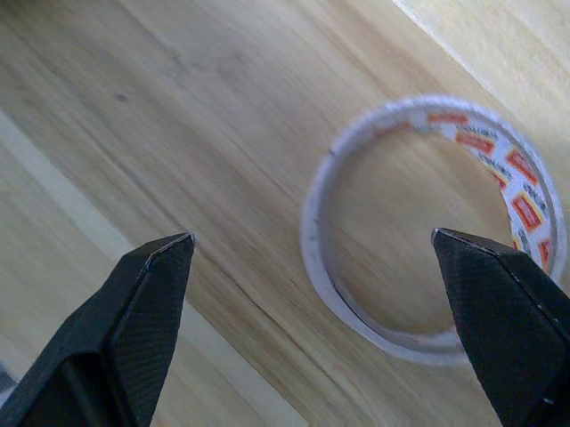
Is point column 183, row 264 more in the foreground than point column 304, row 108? Yes.
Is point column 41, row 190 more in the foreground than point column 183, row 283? No.
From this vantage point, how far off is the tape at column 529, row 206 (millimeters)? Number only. 127
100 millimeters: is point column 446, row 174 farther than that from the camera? Yes.
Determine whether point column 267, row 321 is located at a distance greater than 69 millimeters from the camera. Yes.
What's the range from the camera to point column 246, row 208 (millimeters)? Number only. 126
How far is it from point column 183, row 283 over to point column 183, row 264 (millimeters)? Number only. 5
